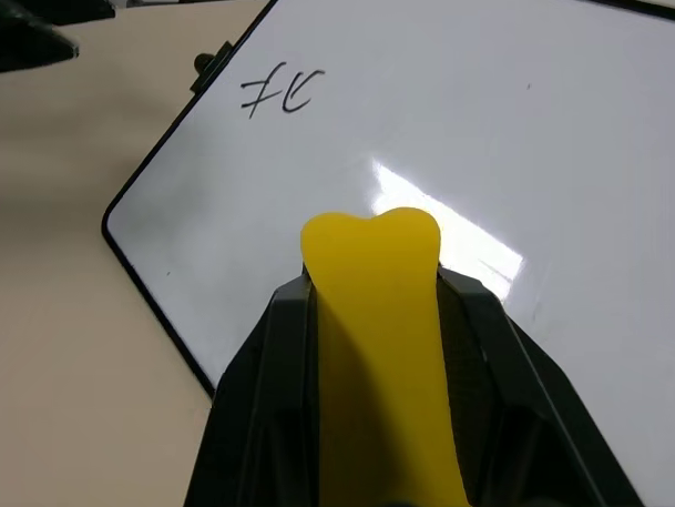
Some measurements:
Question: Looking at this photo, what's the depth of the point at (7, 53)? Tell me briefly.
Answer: Maybe 15.9cm.

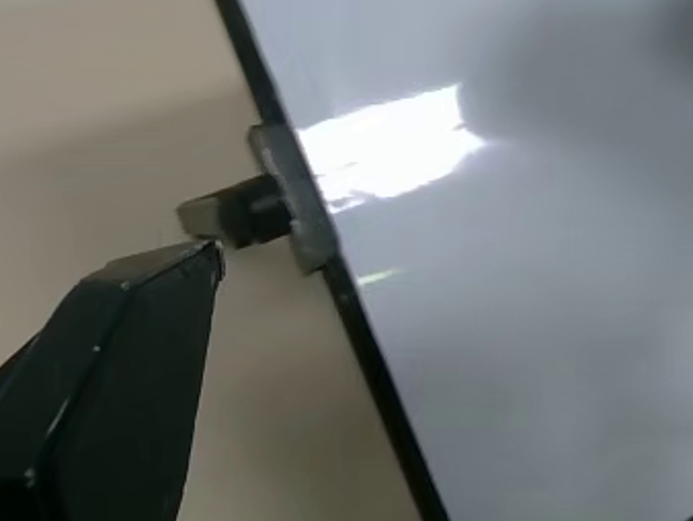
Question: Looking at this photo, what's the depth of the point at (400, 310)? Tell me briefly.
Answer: Maybe 15.5cm.

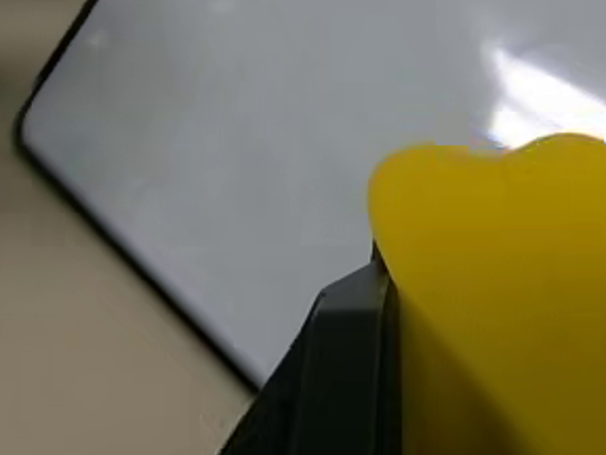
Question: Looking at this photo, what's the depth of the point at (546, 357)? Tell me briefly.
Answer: Maybe 8.5cm.

